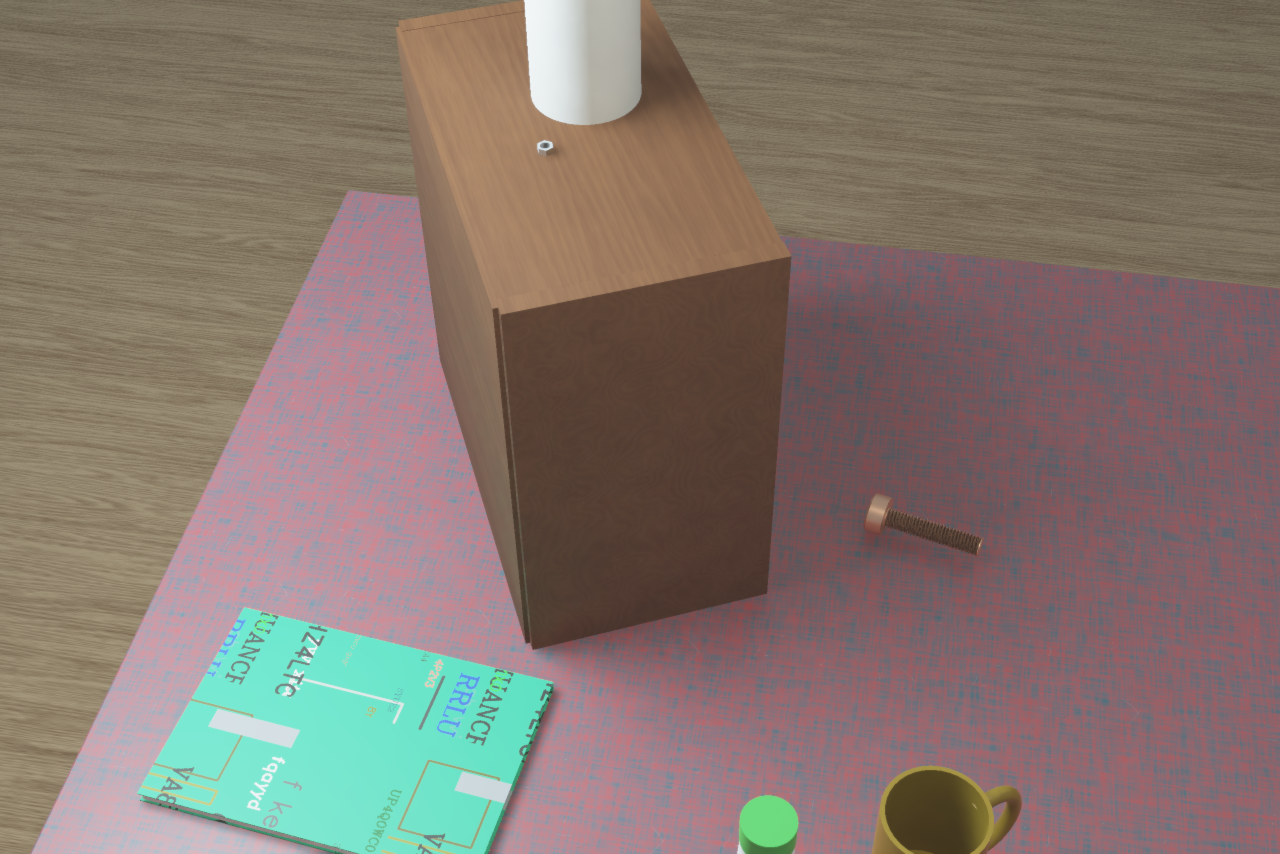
> Depth of the bolt near (917,526) from the viewer? Answer in inches. Number only.
50
> Please compute the straight-line distance between the bolt near (917,526) and the book near (349,742). Answer in inches. Number only.
18
> Estimate the distance between the camera and the mug near (942,814). Answer in inches. Number only.
42
> What's the camera-distance offset of the spot at (182,105) beyond the book near (349,742)? Answer in inches. Number only.
71
